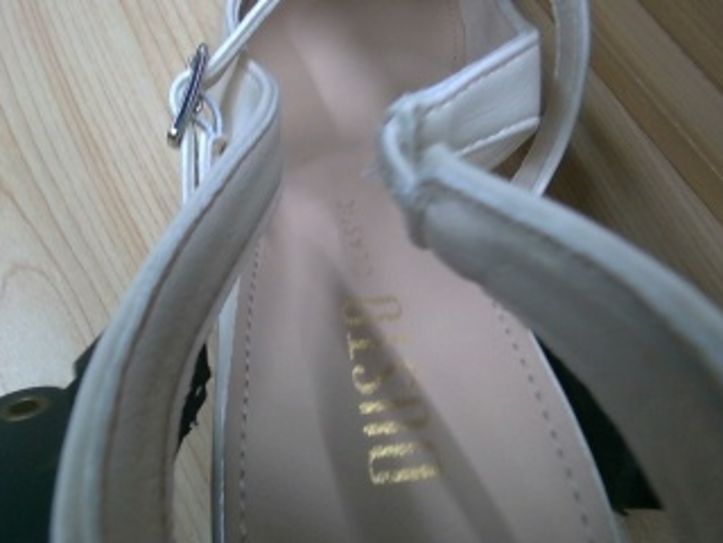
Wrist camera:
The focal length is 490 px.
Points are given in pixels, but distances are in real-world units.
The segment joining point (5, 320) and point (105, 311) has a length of 3 cm.
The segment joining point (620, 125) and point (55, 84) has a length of 18 cm.
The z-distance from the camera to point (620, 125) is 16 cm.
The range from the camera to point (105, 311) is 13 cm.
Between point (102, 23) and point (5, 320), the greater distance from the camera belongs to point (102, 23).
